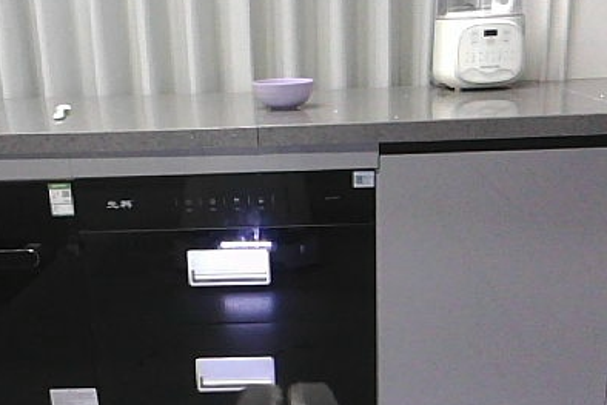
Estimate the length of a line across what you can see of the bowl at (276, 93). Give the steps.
True span ≈ 11.6 cm
Opposite edges: (254, 93), (310, 93)
Span in pixels = 310 - 254 = 56 px
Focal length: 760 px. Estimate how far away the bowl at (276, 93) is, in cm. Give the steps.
Depth = focal length · true span / span in pixels = 760 · 11.6 / 56 = 157.4 cm
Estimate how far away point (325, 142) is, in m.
1.414
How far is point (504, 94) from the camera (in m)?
1.704
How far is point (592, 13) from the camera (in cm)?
191.7
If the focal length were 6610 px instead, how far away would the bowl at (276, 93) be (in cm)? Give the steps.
Depth = focal length · true span / span in pixels = 6610 · 11.6 / 56 = 1369.2 cm
